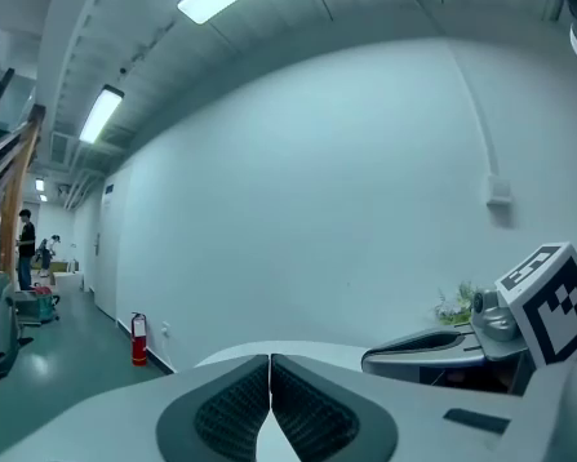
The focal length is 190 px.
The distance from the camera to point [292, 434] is 2.5 in.
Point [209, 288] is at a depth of 41.2 in.
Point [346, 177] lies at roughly 31.5 in from the camera.
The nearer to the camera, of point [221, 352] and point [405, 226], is point [221, 352].
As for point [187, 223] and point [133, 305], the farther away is point [133, 305].
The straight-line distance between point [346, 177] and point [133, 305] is 84.4 in.
